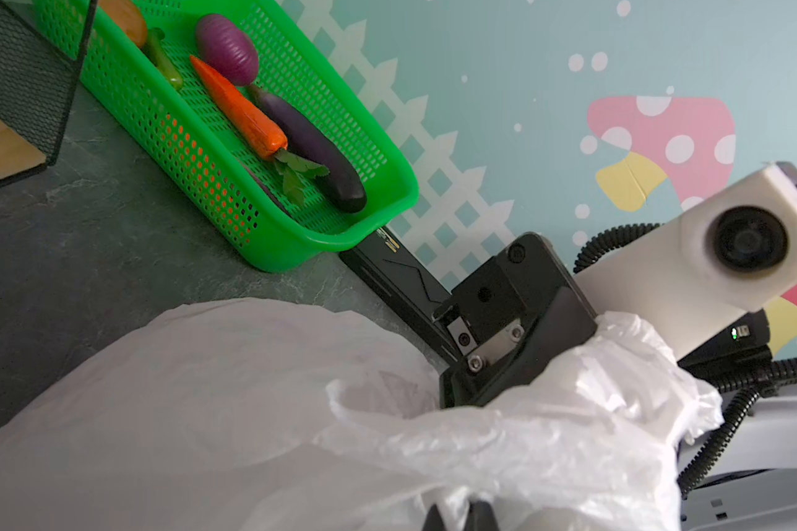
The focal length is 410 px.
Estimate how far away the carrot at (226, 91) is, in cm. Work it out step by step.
Actual span ≈ 13.8 cm
Edge pixels: (198, 58), (277, 151)
Span in pixels = √((277 − 198)² + (151 − 58)²) = 122 px
Depth = focal length × actual span ÷ span in pixels = 410 × 13.8 ÷ 122 = 46.4 cm
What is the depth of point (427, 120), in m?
0.59
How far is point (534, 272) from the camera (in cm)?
16.7
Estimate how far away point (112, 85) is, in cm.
35.7
